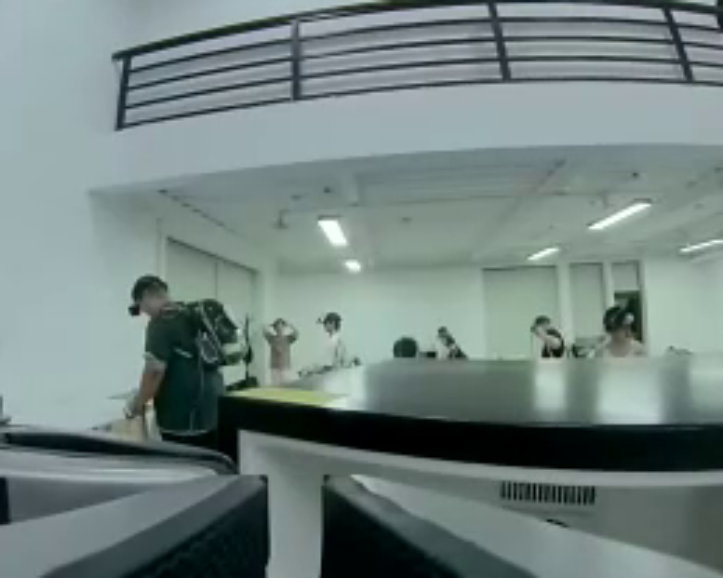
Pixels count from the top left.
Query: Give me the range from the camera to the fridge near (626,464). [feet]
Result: Somewhere near 0.6 ft.
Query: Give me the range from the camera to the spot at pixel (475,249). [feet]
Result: Somewhere near 16.8 ft.
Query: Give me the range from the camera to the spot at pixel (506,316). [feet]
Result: Somewhere near 16.9 ft.
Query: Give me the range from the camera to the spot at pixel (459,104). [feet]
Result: Somewhere near 8.8 ft.
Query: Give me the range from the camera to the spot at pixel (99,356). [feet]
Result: Somewhere near 9.7 ft.
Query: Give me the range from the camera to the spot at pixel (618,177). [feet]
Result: Somewhere near 11.1 ft.
